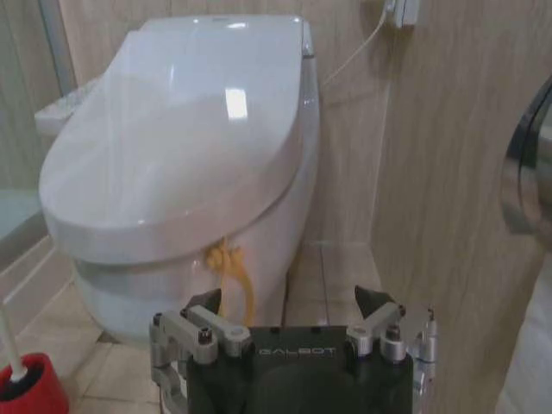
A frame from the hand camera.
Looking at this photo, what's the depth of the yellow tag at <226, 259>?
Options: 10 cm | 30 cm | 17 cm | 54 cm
30 cm
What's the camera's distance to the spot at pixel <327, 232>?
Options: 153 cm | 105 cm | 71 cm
105 cm
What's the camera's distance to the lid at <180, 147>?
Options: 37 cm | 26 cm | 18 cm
37 cm
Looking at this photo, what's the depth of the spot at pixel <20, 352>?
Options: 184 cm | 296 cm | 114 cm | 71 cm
71 cm
